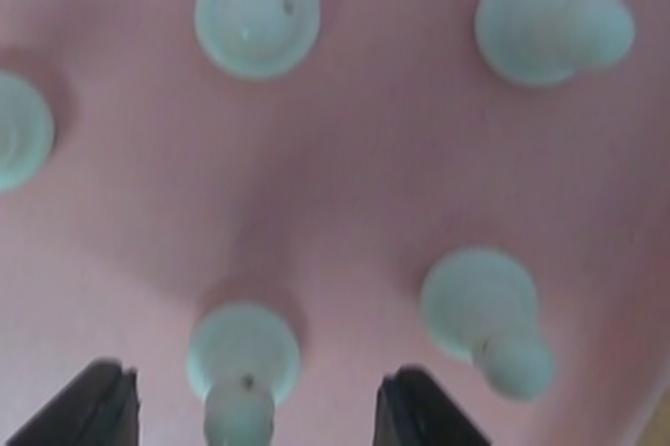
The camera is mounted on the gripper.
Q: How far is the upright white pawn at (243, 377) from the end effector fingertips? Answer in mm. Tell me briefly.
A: About 9 mm straight-line.
